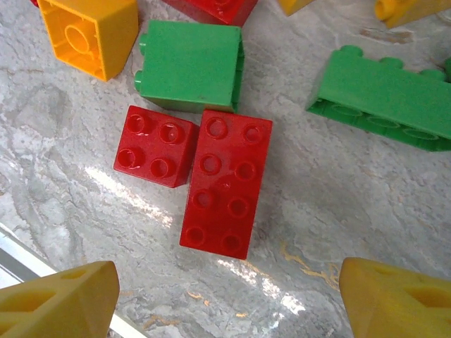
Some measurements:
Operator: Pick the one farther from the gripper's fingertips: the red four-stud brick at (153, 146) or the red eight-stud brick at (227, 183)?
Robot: the red four-stud brick
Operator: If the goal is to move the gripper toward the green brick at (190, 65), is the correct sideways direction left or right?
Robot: left
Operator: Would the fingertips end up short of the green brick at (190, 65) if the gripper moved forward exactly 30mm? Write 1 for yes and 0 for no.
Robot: 1
